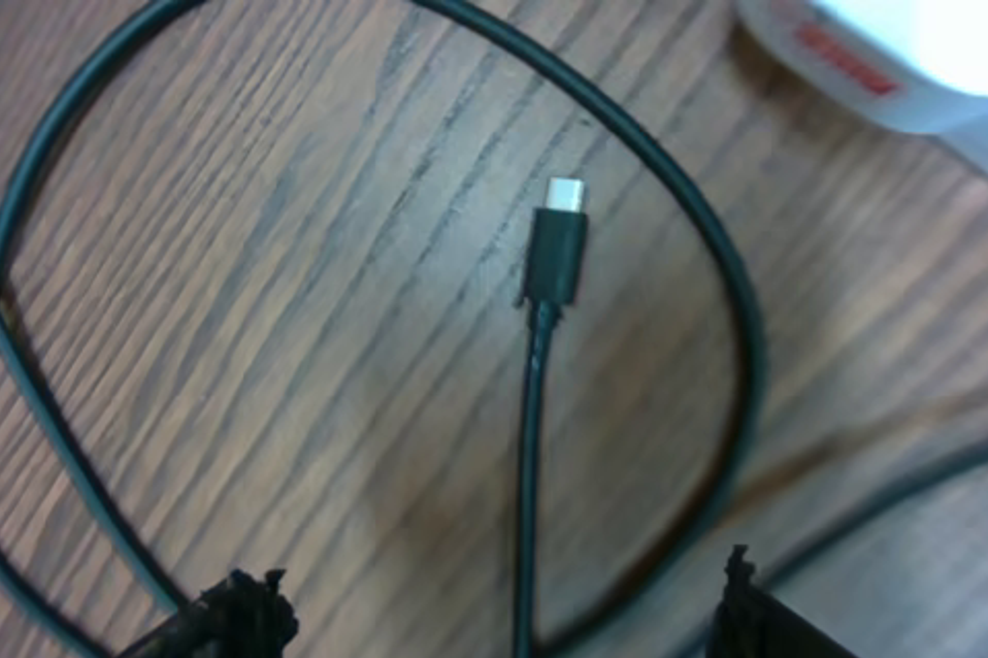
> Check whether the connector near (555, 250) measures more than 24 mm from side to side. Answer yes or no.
No
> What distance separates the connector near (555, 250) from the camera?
Maybe 14.7 cm.
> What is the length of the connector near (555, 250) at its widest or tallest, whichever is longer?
I'd guess 2.7 cm.
